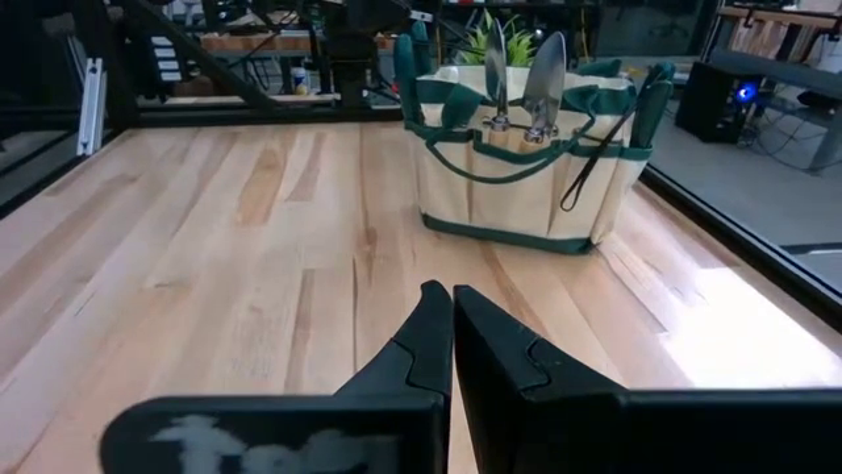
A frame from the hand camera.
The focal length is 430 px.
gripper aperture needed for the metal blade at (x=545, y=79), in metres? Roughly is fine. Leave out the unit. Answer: 0.03
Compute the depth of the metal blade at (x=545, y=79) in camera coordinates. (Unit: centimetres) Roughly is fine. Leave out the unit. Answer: 32
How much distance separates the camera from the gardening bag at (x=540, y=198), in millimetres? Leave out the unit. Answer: 373
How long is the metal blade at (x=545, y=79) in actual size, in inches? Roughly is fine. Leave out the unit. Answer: 3
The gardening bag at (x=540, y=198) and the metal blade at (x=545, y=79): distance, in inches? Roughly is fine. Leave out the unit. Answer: 4
